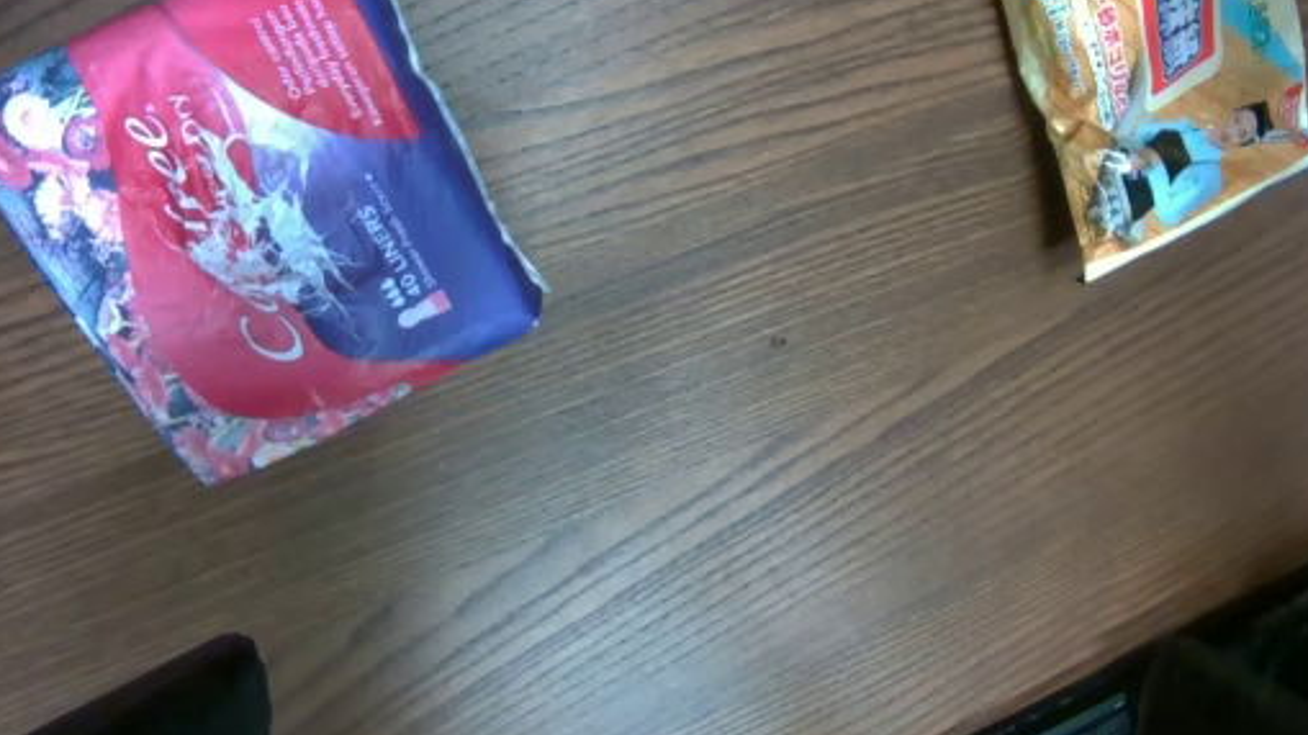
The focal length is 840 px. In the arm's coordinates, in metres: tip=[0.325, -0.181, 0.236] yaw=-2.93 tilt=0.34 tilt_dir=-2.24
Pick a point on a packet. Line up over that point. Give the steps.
Packet: at (1152, 3)
Going straight down, the gripper lands at: (519, 326)
Offset right in the picture ≈ 0.245 m
Offset up in the picture ≈ 0.126 m
Picture right, in the arm's axes = (cos(yaw), sin(yaw)) = (cos(-2.93), sin(-2.93)) = (-0.978, -0.210)
Picture up, in the arm's axes = (-sin(yaw), cos(yaw)) = (0.210, -0.978)
Move = offset right × picture right + offset up × picture up = 0.245 × (-0.978, -0.210) + 0.126 × (0.210, -0.978) = (-0.213, -0.175) m
Target = tip + move = (0.325, -0.181) + (-0.213, -0.175) = (0.112, -0.356) m
Distance to move = √((-0.213)² + (-0.175)²) = 0.276 m
Lined up before moving (within 0.02 m)? 0.276 ≥ 0.02, so no
